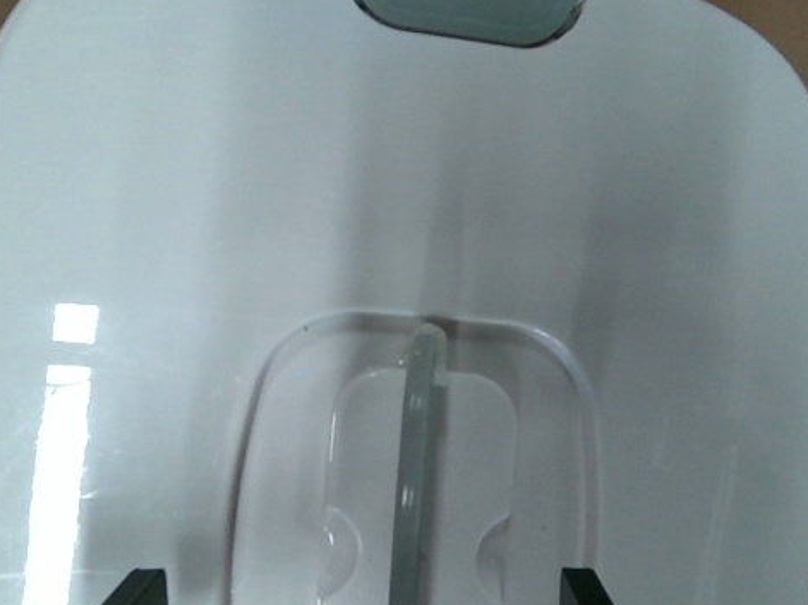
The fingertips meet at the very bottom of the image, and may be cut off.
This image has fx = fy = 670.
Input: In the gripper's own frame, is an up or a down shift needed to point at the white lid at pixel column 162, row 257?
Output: Up.
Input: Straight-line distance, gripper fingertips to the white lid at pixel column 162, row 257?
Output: 9.8 cm.
